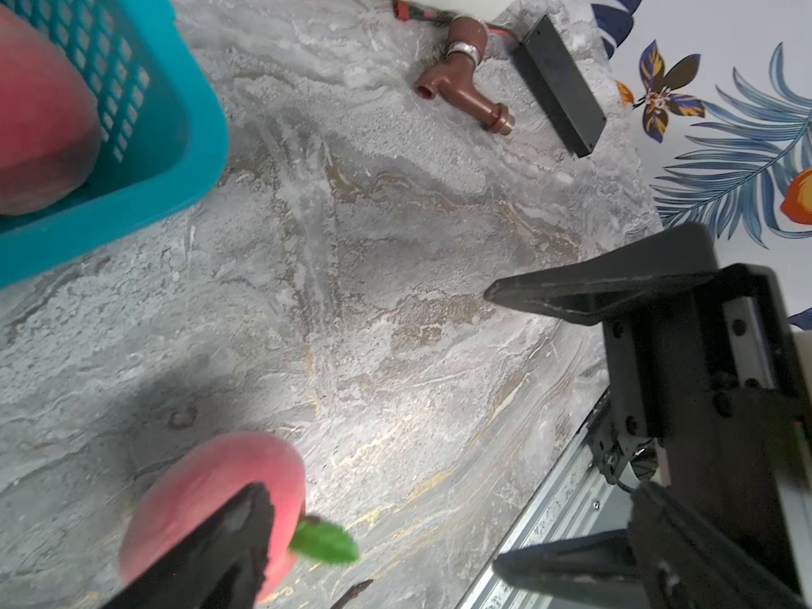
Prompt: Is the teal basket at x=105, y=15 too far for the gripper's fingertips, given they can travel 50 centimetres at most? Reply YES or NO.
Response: NO.

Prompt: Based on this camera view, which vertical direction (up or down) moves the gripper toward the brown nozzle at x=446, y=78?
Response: up

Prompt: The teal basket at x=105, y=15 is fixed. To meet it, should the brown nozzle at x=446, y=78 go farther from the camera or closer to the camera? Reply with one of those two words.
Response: closer

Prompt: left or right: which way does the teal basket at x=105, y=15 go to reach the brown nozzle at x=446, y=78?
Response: right

